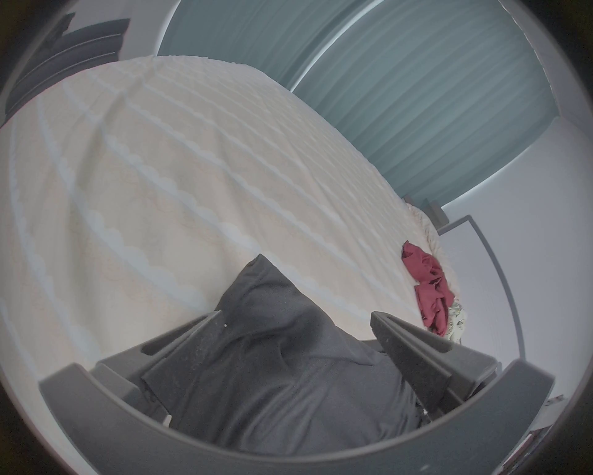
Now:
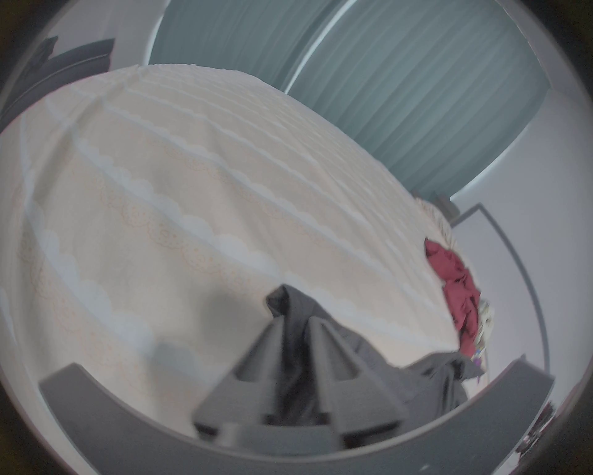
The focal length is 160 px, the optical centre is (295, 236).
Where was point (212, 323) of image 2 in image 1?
[214, 276]
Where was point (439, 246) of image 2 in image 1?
[419, 249]
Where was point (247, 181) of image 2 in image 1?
[245, 183]
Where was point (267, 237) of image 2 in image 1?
[255, 226]
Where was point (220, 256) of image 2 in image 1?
[223, 236]
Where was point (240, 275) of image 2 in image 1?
[235, 249]
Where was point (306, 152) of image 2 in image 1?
[298, 157]
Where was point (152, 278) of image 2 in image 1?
[178, 246]
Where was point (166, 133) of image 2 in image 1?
[182, 137]
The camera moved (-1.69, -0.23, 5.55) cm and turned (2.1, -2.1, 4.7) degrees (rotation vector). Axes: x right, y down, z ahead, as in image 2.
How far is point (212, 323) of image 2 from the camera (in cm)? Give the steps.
Match in image 1: (214, 276)
Lens distortion: too large to triangulate
Depth by eye ≈ 7.7 cm
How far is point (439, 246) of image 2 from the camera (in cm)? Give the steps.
Match in image 1: (419, 249)
Lens distortion: too large to triangulate
Depth by eye ≈ 46.5 cm
